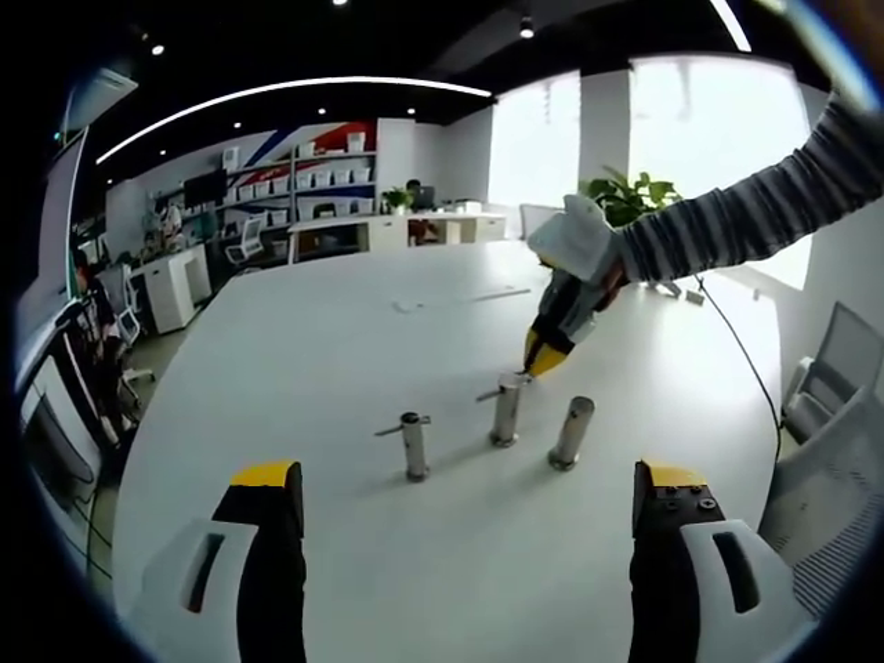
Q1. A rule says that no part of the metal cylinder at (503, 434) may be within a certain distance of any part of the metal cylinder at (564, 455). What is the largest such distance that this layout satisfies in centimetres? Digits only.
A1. 3.1

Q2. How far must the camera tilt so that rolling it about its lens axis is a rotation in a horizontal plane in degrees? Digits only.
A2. 64

